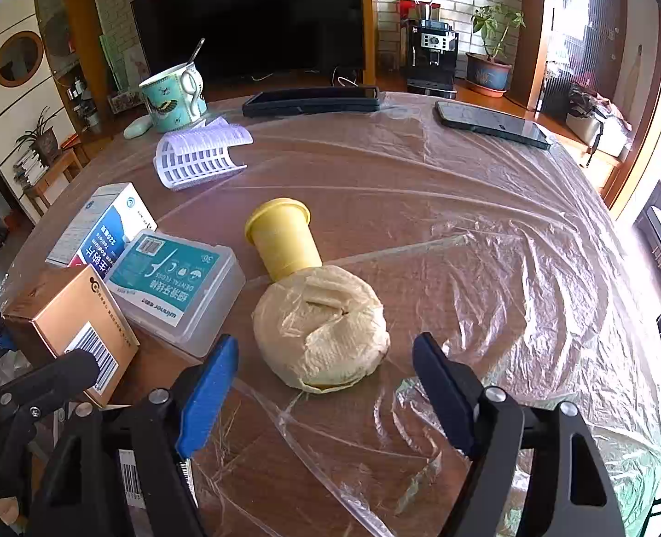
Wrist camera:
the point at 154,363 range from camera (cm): 12.6
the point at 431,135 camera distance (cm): 24.1
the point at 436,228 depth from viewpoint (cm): 16.9
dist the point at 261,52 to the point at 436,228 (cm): 145.4
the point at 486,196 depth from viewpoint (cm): 18.6
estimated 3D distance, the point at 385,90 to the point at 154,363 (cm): 127.5
